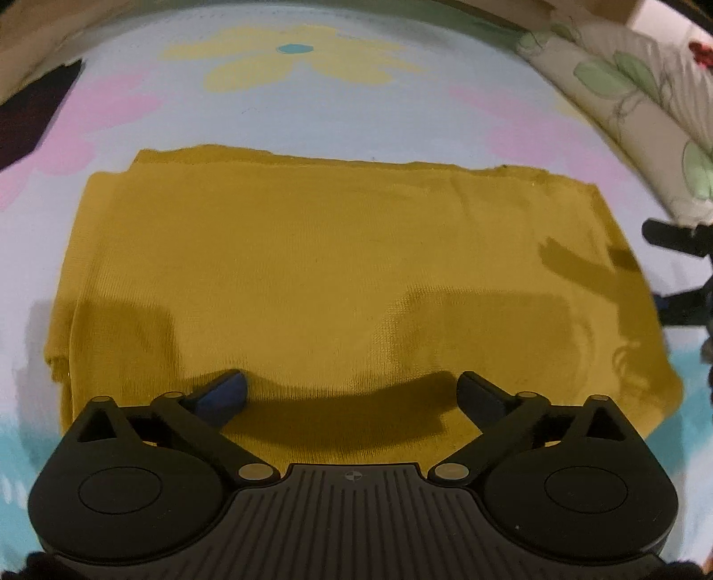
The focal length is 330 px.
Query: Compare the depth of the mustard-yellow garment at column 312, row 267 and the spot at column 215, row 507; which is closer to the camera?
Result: The spot at column 215, row 507 is closest.
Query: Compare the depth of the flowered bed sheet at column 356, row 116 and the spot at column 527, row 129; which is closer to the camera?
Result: The flowered bed sheet at column 356, row 116 is nearer.
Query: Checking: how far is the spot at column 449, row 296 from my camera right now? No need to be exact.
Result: Looks like 17 centimetres.
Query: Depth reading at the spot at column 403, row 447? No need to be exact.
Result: Roughly 13 centimetres.
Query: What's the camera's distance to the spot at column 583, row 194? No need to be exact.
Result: Depth: 25 centimetres.
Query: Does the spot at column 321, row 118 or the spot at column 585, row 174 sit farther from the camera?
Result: The spot at column 585, row 174.
